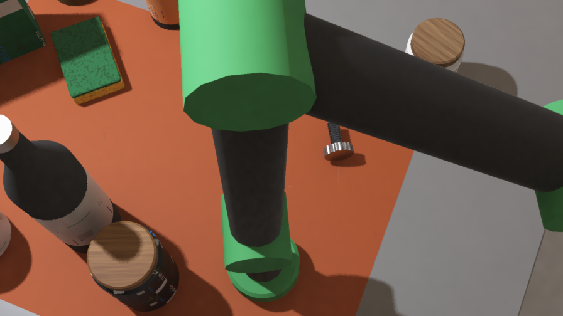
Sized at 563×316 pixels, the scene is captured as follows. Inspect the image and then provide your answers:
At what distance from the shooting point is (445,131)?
39.4 cm

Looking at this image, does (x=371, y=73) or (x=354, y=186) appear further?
(x=354, y=186)

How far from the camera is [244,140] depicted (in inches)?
16.76

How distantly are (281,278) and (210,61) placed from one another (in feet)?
1.743

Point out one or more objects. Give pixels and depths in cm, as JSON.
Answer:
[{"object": "jar", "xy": [132, 266], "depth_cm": 73.3}, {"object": "bolt", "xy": [337, 145], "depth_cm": 88.2}, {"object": "sponge", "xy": [87, 60], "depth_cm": 94.8}, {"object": "bottle", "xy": [53, 188], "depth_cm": 69.5}]

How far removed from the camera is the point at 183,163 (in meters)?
0.920

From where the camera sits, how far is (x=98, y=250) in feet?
2.427

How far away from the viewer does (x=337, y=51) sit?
361mm

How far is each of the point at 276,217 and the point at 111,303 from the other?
1.122 ft

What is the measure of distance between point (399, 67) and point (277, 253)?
0.332 metres

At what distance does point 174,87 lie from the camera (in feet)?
3.148

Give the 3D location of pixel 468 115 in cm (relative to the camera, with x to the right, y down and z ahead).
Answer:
(10.4, -2.4, 39.5)

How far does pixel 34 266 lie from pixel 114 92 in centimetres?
25.2

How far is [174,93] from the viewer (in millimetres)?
956

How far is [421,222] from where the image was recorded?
0.883 meters

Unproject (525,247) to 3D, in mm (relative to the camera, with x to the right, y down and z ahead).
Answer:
(299, 111, 868)

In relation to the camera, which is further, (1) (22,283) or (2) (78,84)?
(2) (78,84)

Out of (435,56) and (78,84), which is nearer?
(435,56)
